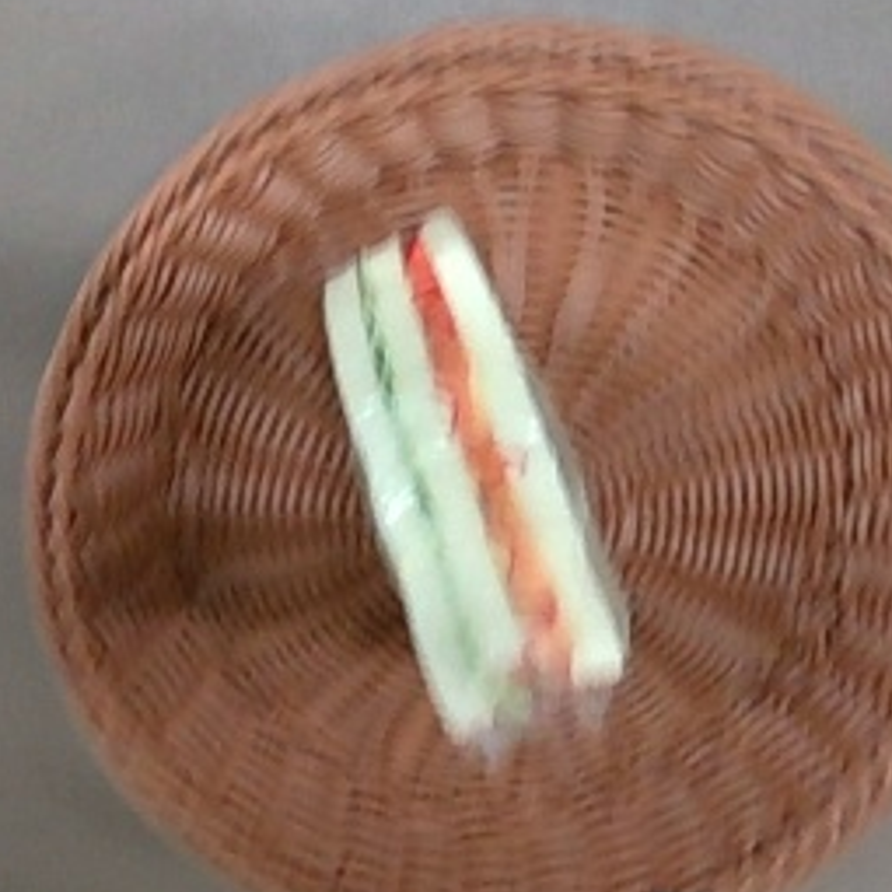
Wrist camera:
would the sandwich be more than 40 mm across
Yes or no?
yes

What's the spatial distance between the basket at (x=799, y=673) and the sandwich at (x=473, y=494)?
158 mm

Give me the range from the camera to the basket.
446 mm

